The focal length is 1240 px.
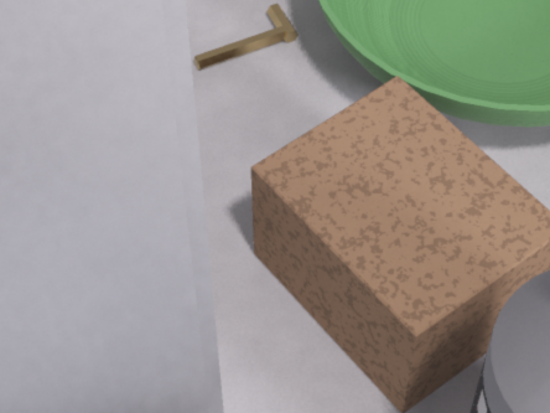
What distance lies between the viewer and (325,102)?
0.582 metres

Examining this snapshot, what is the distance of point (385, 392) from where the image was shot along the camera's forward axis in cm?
49.0

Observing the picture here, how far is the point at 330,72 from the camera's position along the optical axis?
59.2cm

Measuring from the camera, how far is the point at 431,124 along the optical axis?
19.39 inches

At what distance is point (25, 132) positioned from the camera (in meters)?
0.275

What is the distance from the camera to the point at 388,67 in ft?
1.734

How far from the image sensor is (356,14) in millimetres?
591

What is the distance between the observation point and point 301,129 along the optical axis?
0.572 m

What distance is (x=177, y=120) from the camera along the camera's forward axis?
292 millimetres
